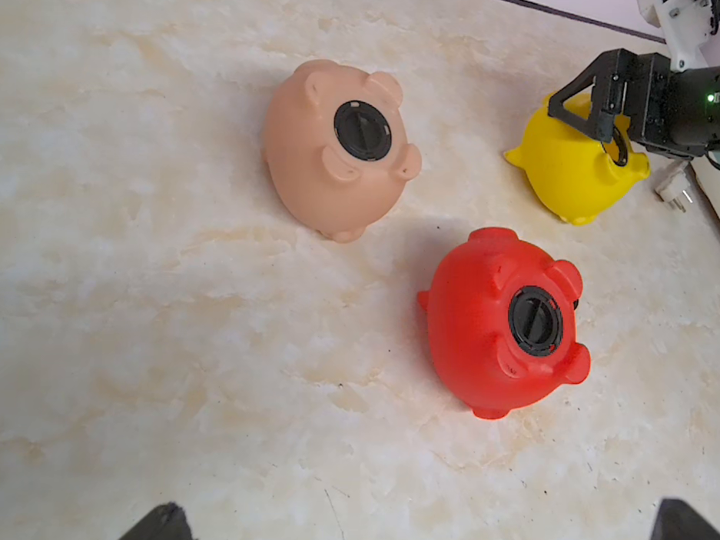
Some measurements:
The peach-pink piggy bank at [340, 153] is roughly 11.4cm across.
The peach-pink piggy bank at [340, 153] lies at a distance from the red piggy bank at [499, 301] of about 13.6cm.
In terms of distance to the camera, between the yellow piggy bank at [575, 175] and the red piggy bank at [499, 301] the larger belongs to the yellow piggy bank.
